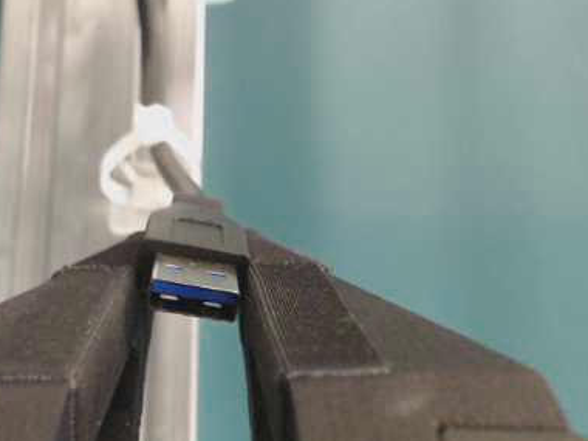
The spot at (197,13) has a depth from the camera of 12 inches.
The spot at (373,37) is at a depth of 13 inches.
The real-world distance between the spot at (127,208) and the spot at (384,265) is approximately 3 inches.
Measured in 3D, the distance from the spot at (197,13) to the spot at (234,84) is 1 inch.
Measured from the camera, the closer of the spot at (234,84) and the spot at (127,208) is the spot at (127,208).
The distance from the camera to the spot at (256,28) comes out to 13 inches.
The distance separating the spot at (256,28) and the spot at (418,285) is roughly 4 inches.
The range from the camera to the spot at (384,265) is 12 inches.
